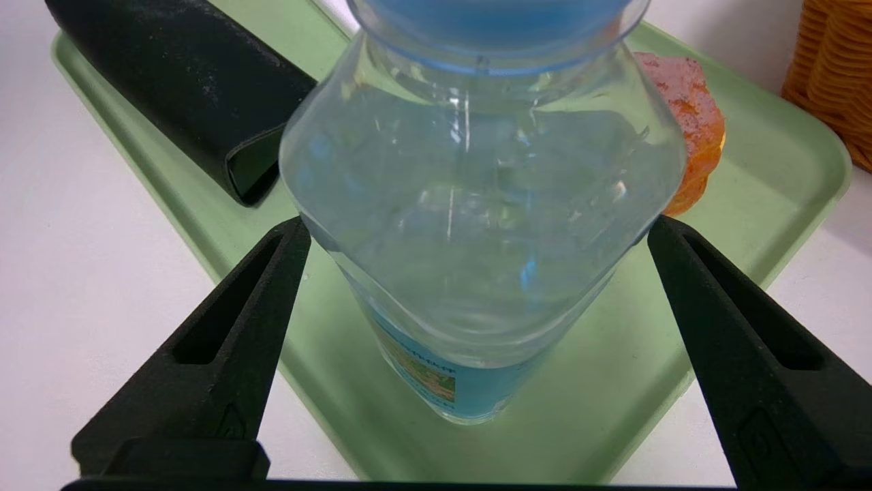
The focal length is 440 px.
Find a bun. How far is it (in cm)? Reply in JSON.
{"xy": [688, 102], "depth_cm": 16.8}
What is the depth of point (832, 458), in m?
0.06
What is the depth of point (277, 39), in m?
0.27
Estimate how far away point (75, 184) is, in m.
0.23
